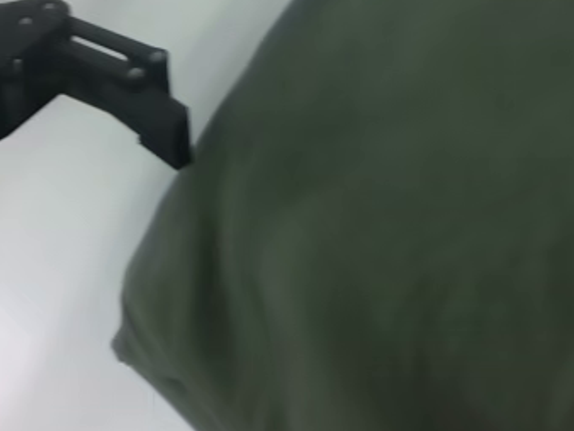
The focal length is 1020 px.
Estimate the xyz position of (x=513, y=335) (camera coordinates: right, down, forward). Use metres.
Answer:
(0.051, 0.027, 0.233)

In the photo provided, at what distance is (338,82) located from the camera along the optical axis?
1.024ft

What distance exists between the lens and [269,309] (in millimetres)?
288

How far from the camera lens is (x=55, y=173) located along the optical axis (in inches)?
21.75

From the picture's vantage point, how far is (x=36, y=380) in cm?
44.6

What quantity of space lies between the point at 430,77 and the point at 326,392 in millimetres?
91

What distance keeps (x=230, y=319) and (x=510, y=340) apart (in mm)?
96

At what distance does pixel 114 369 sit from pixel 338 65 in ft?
0.534

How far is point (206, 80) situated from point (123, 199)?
6.9 centimetres

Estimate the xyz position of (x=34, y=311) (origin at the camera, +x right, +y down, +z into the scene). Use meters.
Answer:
(-0.117, 0.044, 0.482)

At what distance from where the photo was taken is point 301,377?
272 mm

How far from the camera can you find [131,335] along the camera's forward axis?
33.9 cm

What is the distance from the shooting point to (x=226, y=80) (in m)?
0.472

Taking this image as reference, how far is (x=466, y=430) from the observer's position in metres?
0.233

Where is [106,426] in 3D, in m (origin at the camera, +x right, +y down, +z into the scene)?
(-0.067, 0.079, 0.389)

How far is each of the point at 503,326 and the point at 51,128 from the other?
0.407 meters

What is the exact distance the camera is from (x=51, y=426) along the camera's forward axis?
41.7cm
